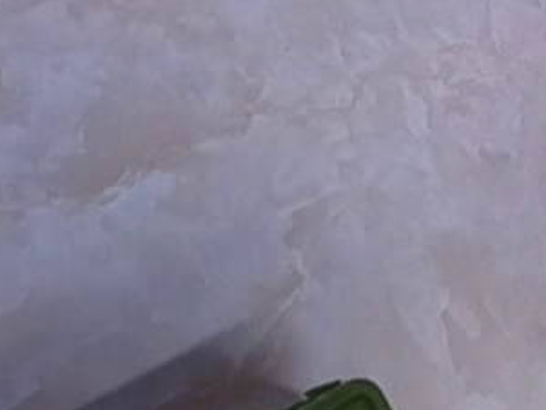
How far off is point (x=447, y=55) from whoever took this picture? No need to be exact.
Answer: approx. 7 inches
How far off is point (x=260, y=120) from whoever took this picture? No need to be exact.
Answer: approx. 6 inches
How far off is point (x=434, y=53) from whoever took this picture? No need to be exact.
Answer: approx. 7 inches
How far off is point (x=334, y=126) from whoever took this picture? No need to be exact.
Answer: approx. 6 inches
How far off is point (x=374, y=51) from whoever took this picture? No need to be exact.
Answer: approx. 7 inches
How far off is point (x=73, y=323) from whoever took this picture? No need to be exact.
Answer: approx. 4 inches
